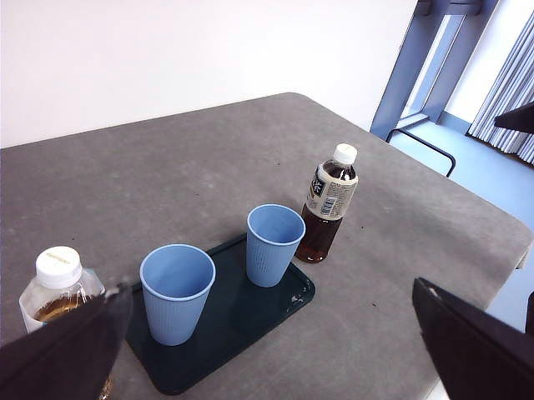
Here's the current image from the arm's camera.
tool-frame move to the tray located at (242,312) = 4.5 cm left, 26.5 cm down, 34.3 cm forward
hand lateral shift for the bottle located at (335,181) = 8.7 cm right
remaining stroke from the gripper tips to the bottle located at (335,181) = 41.2 cm
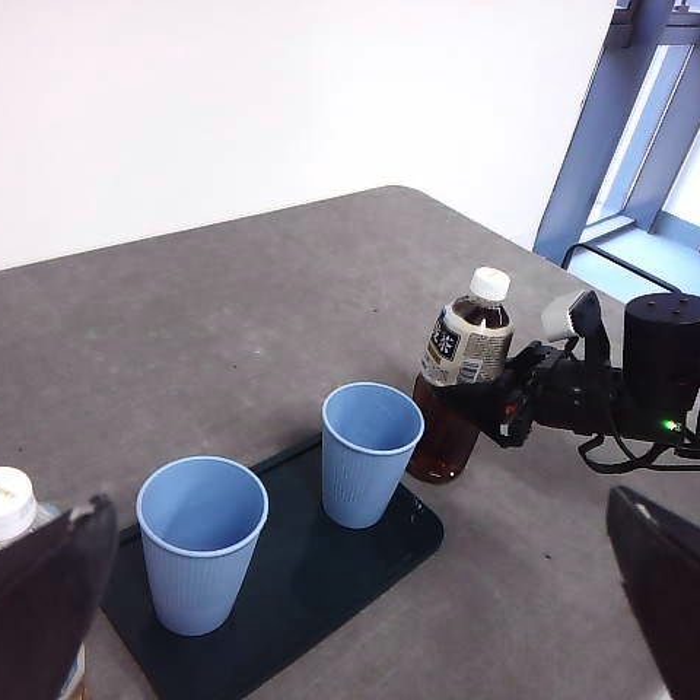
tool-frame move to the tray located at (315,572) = 4.0 cm left, 28.4 cm down, 33.4 cm forward
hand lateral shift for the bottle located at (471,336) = 8.7 cm right
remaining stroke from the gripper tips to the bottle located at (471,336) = 40.8 cm
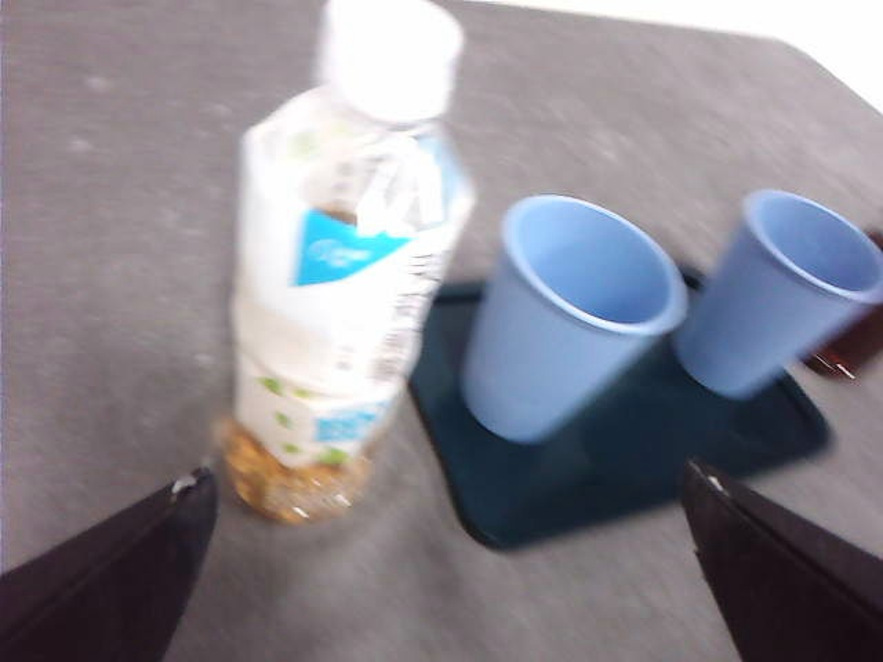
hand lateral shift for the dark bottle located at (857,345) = 27.8 cm right
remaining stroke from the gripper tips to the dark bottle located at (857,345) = 29.7 cm
